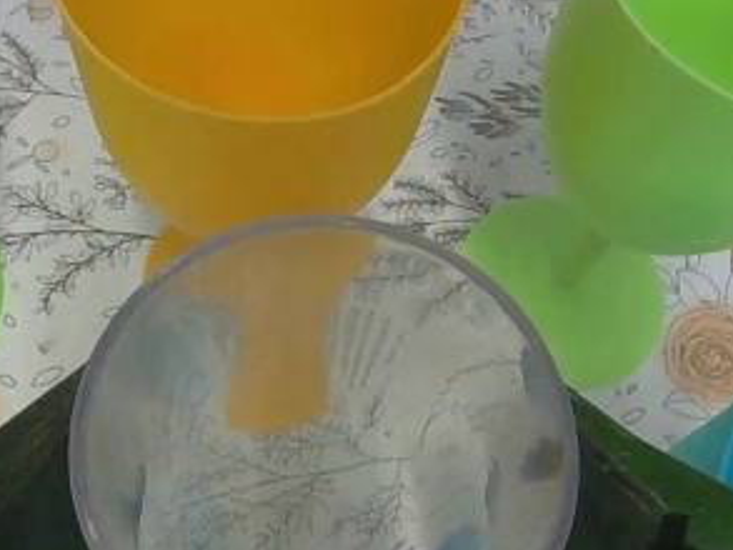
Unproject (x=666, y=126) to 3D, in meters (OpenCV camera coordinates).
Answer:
(0.061, -0.030, 0.202)

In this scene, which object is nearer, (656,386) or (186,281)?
(186,281)

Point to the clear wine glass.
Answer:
(326, 453)

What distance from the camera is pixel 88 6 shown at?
201 millimetres

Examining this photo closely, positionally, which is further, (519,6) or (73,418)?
(519,6)

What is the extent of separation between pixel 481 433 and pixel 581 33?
4.64 inches

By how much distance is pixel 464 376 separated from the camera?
12.6 centimetres

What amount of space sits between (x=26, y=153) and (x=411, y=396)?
256mm

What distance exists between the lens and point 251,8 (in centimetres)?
24.4

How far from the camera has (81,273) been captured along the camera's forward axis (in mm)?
333

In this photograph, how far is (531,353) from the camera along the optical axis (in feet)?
0.368

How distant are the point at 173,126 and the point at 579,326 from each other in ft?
0.669

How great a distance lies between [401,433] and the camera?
5.76 inches

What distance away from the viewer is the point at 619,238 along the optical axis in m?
0.259

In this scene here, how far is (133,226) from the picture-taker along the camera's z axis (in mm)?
343

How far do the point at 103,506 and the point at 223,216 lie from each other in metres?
0.115

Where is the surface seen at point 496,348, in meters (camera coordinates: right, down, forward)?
(0.015, 0.009, 0.118)

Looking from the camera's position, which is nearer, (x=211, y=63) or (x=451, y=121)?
(x=211, y=63)
